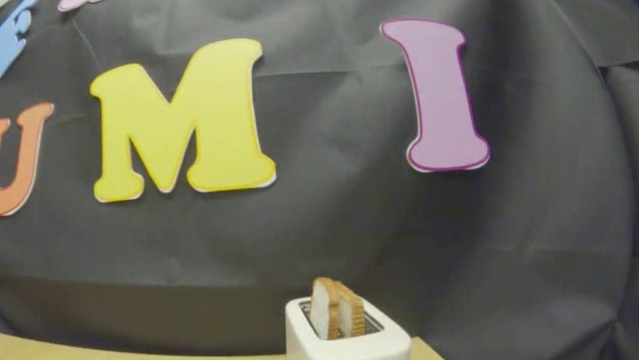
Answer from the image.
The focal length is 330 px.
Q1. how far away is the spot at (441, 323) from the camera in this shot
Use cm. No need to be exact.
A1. 53 cm

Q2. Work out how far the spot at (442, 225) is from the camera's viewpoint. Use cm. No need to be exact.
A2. 52 cm

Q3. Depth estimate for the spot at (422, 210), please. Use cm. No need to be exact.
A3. 51 cm

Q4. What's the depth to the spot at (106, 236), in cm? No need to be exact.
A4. 50 cm

